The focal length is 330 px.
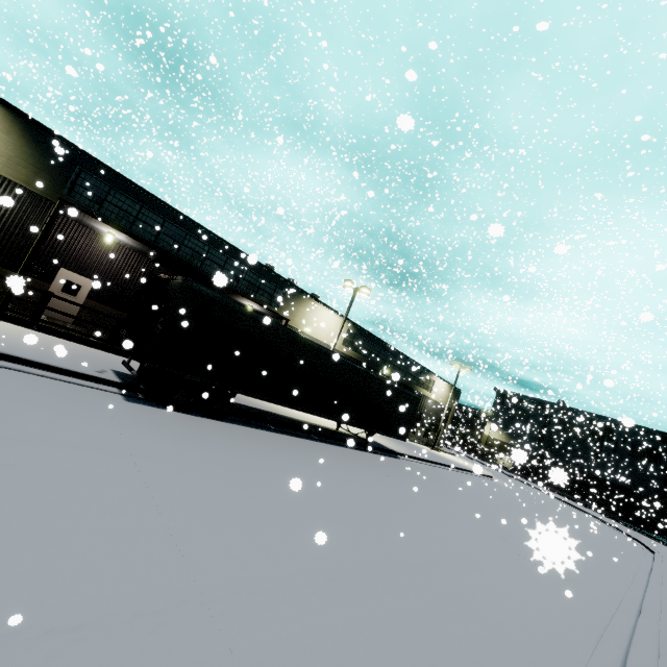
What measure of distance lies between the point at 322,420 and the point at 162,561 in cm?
1764

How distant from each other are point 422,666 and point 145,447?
5.79m

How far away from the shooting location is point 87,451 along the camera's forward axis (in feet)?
18.3

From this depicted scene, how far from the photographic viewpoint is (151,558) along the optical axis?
12.3 feet

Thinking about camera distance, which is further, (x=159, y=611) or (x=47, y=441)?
(x=47, y=441)

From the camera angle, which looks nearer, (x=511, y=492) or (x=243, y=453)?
(x=243, y=453)

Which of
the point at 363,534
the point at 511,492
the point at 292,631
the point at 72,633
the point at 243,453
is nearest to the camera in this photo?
the point at 72,633

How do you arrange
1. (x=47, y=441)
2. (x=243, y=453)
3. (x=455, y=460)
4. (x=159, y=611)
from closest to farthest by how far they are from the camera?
(x=159, y=611) < (x=47, y=441) < (x=243, y=453) < (x=455, y=460)

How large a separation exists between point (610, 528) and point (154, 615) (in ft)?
136

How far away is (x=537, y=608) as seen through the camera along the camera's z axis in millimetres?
6586

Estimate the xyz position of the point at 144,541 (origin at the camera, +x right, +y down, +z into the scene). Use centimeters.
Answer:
(-225, 247, 396)

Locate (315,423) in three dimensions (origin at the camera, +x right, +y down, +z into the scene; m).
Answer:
(-1.00, 4.94, 18.27)

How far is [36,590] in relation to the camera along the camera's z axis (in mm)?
2826

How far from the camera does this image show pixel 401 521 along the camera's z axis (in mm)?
8523

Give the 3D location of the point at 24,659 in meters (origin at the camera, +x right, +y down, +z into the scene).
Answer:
(-2.13, 2.25, 2.30)

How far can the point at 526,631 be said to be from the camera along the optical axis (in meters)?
5.51

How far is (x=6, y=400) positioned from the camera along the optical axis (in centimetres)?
629

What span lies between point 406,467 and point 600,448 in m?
62.8

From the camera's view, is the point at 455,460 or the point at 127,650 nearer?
the point at 127,650

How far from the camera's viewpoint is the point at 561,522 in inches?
807

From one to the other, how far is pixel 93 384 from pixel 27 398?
8.93 feet

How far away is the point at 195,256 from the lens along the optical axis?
1922 cm

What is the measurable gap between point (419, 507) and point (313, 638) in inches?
318
